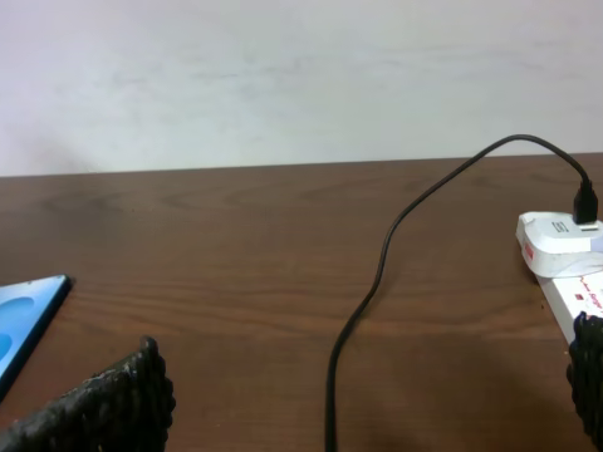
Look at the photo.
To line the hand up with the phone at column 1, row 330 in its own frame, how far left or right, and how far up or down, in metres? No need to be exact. Shift 0.31 metres to the left and 0.16 metres down.
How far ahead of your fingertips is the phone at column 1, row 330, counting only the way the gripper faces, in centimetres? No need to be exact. Estimated 20 centimetres.
